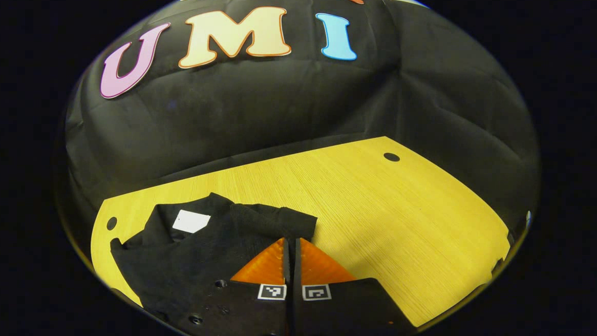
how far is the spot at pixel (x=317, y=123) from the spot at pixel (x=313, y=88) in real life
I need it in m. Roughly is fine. ~0.14m
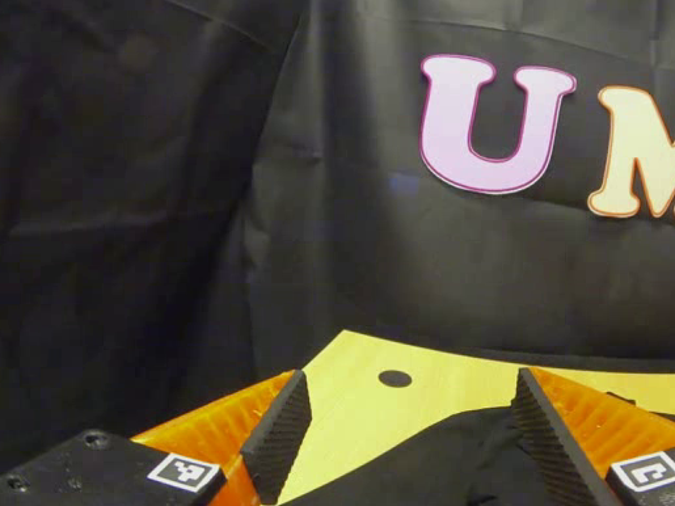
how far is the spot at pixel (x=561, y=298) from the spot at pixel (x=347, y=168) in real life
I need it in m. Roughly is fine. ~0.54m
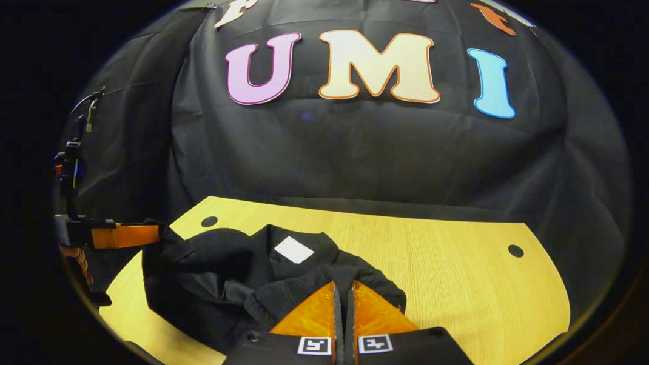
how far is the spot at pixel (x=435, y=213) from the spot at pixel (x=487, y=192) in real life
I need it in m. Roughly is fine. ~0.21m
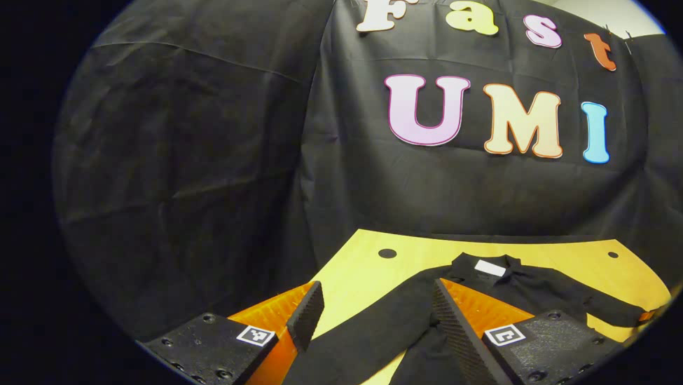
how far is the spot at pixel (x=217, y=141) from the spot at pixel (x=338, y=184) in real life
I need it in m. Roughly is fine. ~0.53m
